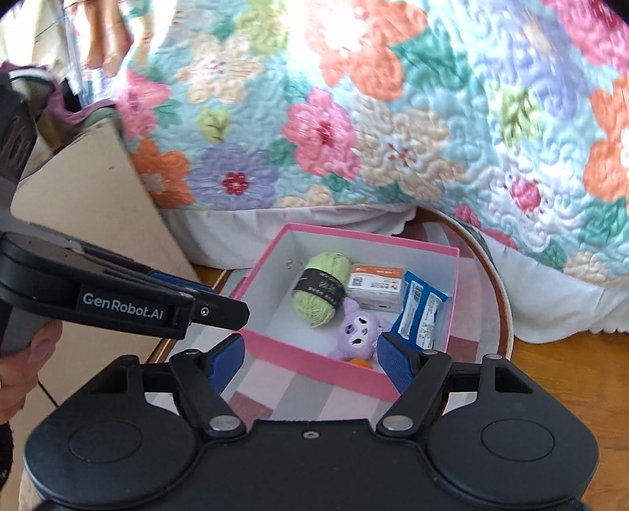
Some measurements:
Prompt: Which of these is closer to the viewer: the spot at column 428, row 92 or the spot at column 536, row 372?
Response: The spot at column 428, row 92.

Prompt: The spot at column 536, row 372 to the spot at column 300, row 105, how far? Use millimetres.
Response: Roughly 547 mm.

Prompt: So how far away from us is the spot at column 378, row 96 in this picture? Use millimetres.
Response: Roughly 268 mm.

Prompt: Camera-to-spot at column 300, row 105 range? Use millimetres.
Response: Roughly 398 mm.

Prompt: So how far away from us is the spot at column 234, row 53 in this picture? Use millimetres.
Response: Roughly 360 mm.

Prompt: Who is nearer to the camera, the spot at column 463, row 218 or the spot at column 341, row 249?
Response: The spot at column 463, row 218.

